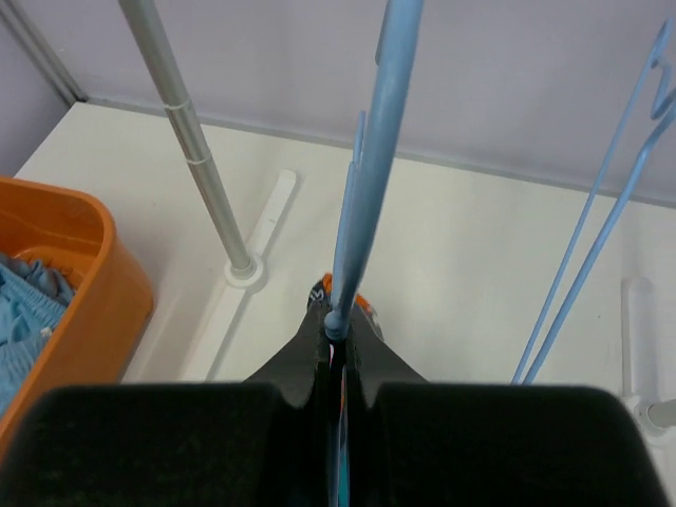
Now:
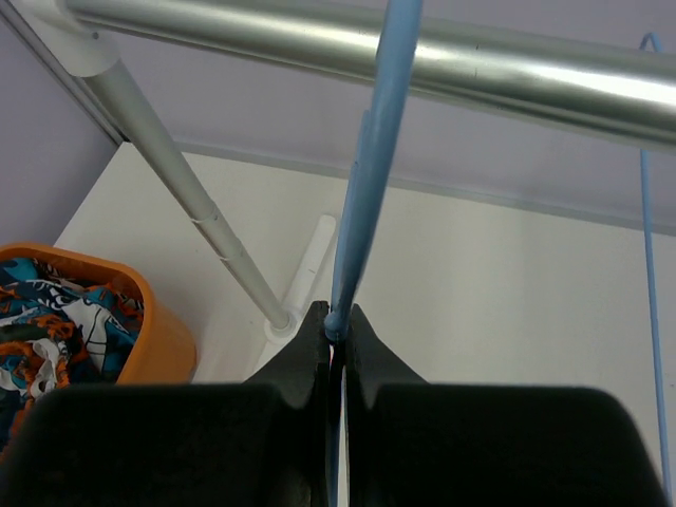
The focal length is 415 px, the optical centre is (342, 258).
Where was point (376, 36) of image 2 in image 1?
out of view
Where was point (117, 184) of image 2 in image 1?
[70, 141]
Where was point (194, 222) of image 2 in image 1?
[167, 109]
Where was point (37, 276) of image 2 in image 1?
out of view
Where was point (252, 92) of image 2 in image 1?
[217, 47]
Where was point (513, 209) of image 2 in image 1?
[462, 170]
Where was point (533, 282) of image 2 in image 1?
[481, 232]
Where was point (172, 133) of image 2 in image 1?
[130, 94]
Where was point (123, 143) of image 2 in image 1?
[75, 103]
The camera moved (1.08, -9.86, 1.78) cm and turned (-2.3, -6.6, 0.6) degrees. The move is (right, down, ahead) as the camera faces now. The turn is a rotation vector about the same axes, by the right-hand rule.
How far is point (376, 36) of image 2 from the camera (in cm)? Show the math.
In image 1: out of view, so can't triangulate
Estimated depth: about 11.0 cm
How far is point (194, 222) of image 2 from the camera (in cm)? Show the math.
In image 1: (167, 109)
Lens distortion: small
With the camera's turn undone = (167, 109) rotated by (2.3, 6.6, -0.6) degrees = (217, 98)
Disparity in y = 98 - 222 = -124 px
Pixels from centre = 98 - 258 = -160 px
Depth = (focal length * move down - pixels from centre * move ahead) / disparity = (415 * (-9.86) - (-160) * 1.78) / (-124) = (-4091.9 - (-284.8)) / (-124) = -3807.1 / (-124) = 30.7 cm
